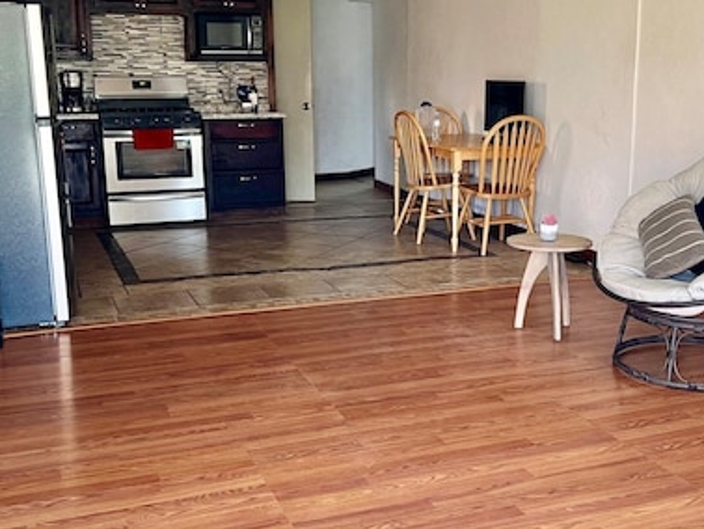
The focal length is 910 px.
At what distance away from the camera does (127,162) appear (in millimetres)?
7427

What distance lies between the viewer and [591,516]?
8.78 ft

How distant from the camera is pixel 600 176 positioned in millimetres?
5811

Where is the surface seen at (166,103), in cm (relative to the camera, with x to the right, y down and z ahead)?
(-159, -139, 791)

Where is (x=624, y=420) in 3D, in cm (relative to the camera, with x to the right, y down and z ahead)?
(104, 59, 340)

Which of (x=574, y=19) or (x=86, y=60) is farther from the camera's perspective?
(x=86, y=60)

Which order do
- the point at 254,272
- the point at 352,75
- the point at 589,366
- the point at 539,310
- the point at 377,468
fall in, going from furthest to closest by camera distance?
the point at 352,75
the point at 254,272
the point at 539,310
the point at 589,366
the point at 377,468

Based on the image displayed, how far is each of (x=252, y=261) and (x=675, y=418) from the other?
132 inches

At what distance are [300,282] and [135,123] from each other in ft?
8.72

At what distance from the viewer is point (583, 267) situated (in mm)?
5840

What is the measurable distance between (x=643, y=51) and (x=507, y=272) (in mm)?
1573

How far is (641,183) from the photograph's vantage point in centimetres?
541

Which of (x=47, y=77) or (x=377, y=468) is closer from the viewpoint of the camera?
(x=377, y=468)

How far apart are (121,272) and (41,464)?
2.84m

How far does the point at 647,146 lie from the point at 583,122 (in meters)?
0.70

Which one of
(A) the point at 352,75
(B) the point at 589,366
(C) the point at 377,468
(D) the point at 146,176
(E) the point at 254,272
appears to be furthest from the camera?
(A) the point at 352,75

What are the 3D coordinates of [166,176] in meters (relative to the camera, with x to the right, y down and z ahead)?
(-1.52, -0.73, 7.55)

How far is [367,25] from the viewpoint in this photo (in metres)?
10.1

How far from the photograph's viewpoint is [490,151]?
6205 mm

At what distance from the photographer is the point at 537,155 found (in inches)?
245

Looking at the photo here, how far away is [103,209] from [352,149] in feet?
11.9

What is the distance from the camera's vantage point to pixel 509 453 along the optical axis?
3127mm

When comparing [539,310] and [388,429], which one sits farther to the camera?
[539,310]
